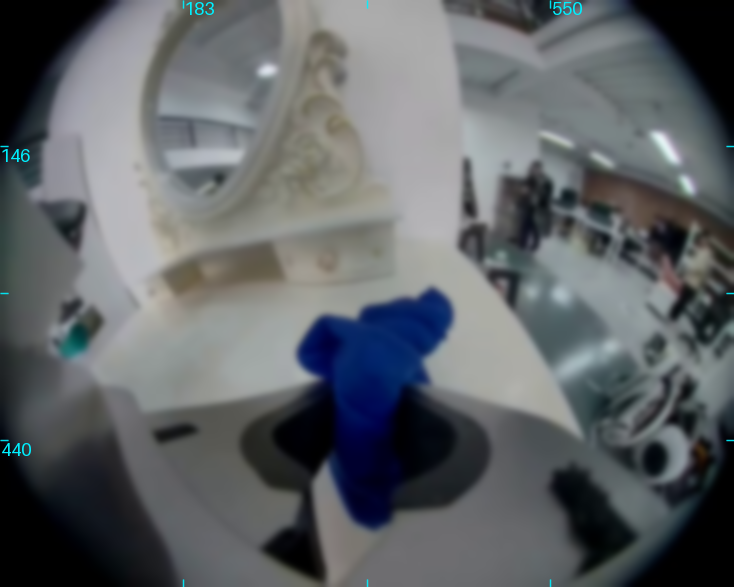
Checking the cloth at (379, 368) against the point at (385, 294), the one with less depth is the cloth at (379, 368).
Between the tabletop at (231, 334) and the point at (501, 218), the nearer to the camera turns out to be the tabletop at (231, 334).
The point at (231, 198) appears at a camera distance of twenty-six centimetres.
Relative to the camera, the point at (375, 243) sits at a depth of twenty-one centimetres.
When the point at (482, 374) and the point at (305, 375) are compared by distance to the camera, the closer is the point at (482, 374).
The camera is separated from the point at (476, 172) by two hundred eighteen centimetres.
